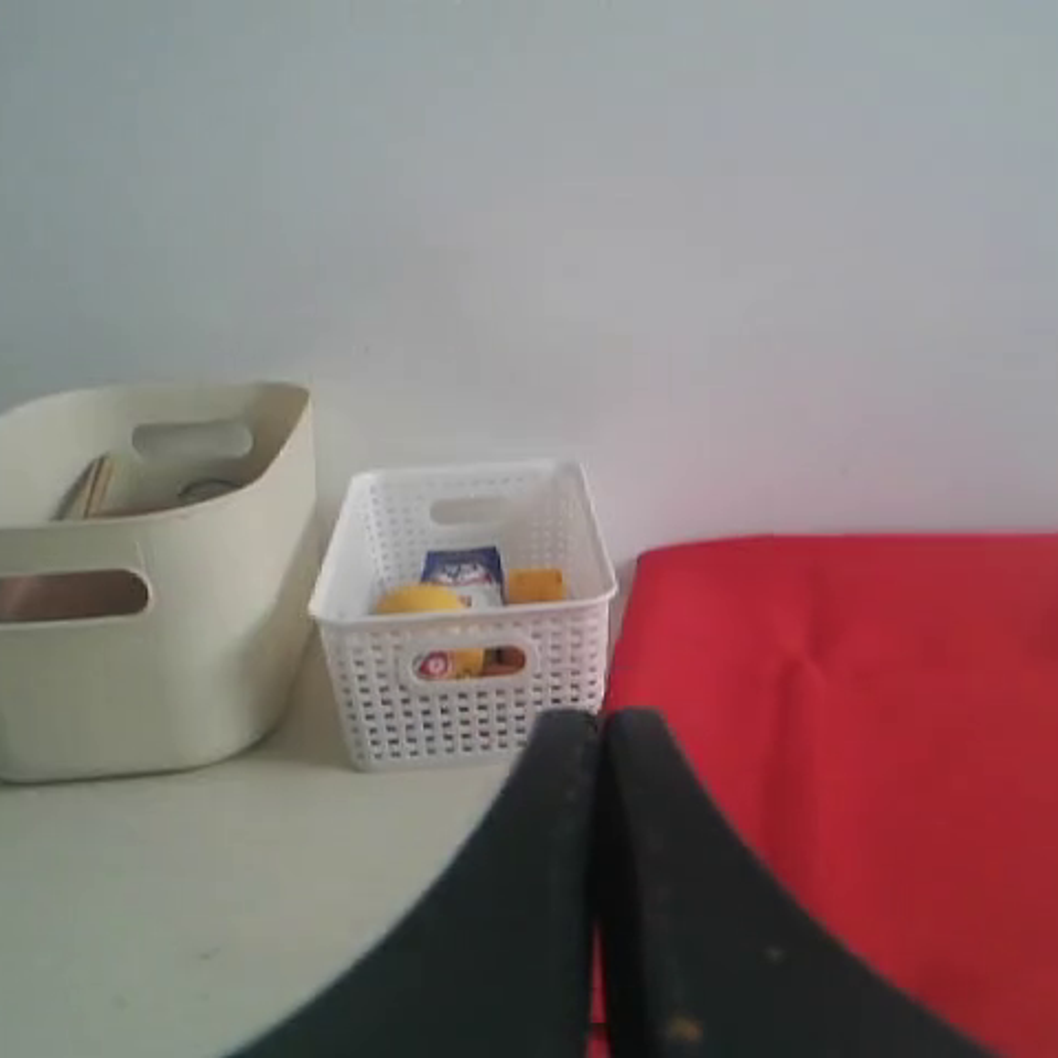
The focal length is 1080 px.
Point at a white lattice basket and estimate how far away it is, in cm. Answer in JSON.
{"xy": [389, 706], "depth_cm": 51.4}
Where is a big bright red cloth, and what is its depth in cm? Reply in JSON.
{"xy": [931, 748], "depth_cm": 52.7}
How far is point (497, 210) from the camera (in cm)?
64.2
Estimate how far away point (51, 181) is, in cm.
66.1
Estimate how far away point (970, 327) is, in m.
0.64
